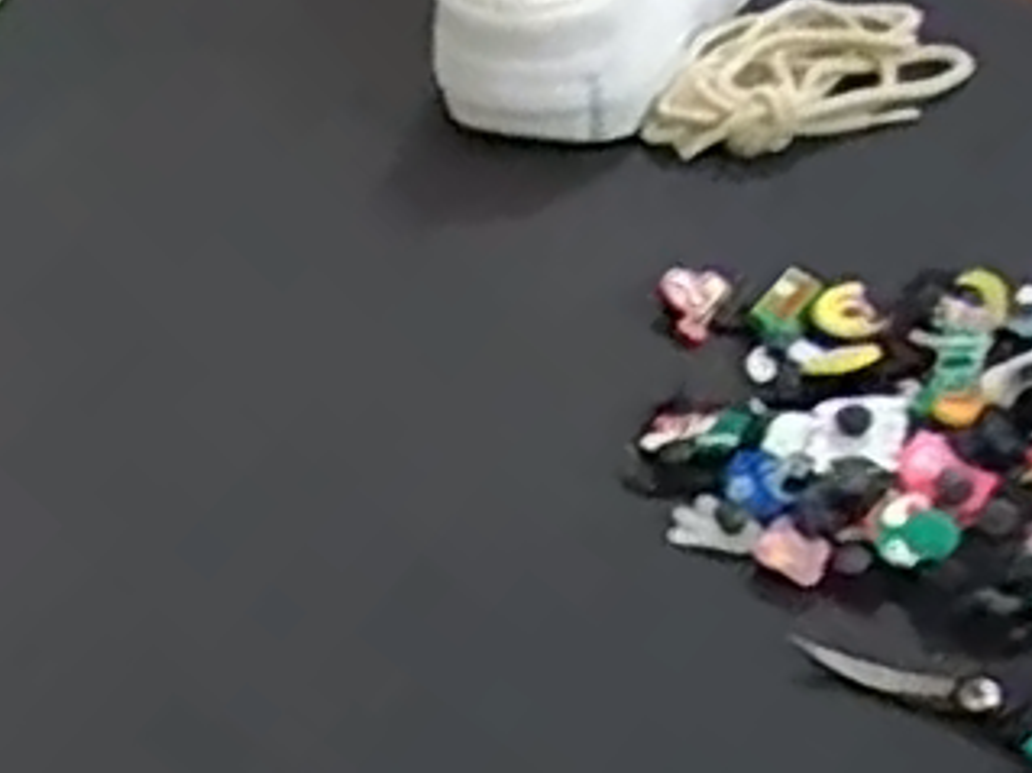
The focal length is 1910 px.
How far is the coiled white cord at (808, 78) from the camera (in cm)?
78.9
